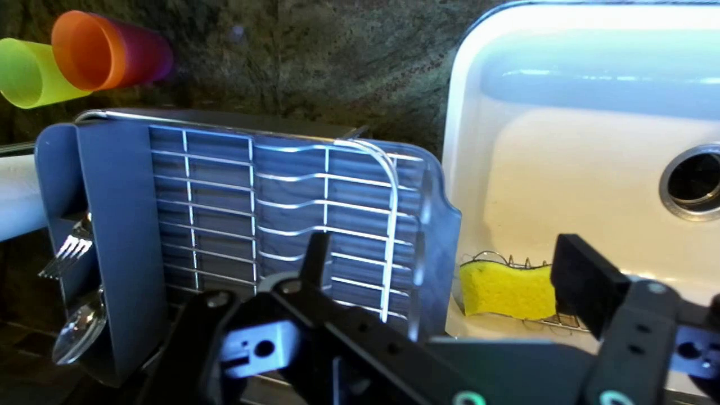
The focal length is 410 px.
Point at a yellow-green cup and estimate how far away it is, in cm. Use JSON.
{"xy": [36, 86], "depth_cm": 51.2}
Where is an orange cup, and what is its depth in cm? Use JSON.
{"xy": [113, 54], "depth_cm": 41.1}
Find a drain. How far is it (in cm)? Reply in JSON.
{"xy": [691, 175], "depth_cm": 59.7}
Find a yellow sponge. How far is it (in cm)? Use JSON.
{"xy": [511, 291], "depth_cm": 53.0}
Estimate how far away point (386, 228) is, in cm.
44.4
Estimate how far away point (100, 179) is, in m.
0.41
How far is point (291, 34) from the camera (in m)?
0.46
